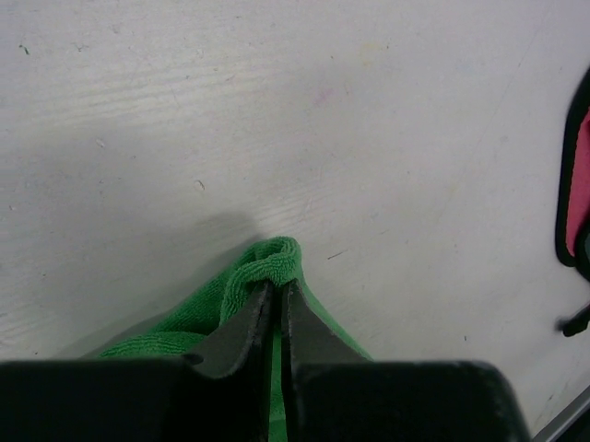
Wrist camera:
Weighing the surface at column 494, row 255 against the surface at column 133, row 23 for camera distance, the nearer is the surface at column 133, row 23.
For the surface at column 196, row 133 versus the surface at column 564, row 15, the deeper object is the surface at column 564, row 15.
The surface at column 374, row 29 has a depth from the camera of one hundred eighty-four millimetres.
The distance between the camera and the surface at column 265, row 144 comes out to one hundred sixty-eight millimetres.
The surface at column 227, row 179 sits one hundred sixty-four millimetres from the camera.
